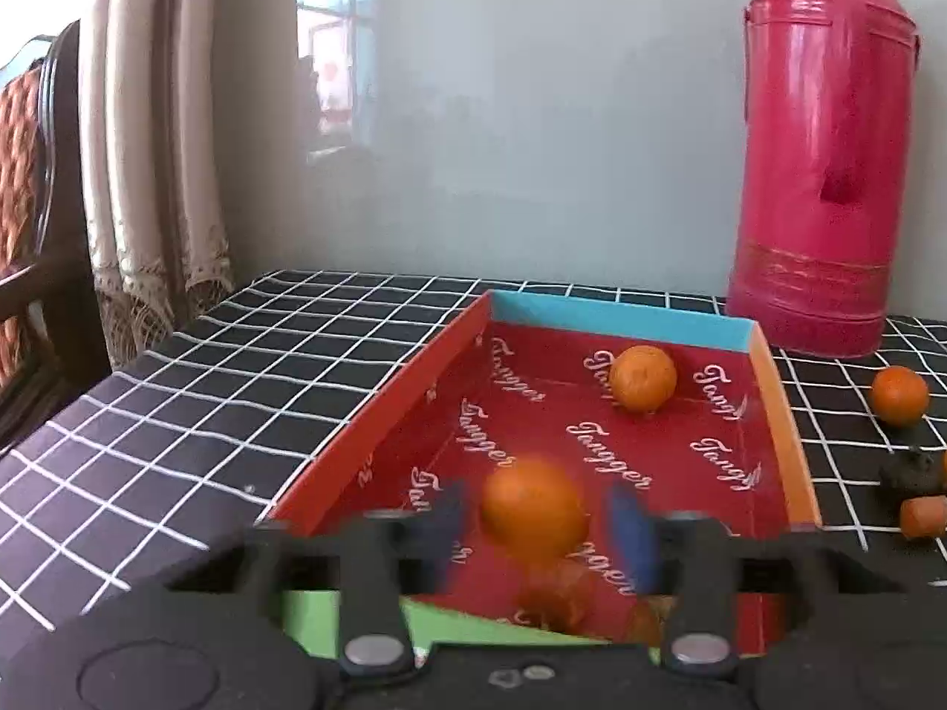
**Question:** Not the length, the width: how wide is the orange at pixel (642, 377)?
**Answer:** About 3.8 centimetres

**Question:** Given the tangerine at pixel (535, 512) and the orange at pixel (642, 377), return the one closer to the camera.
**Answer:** The tangerine

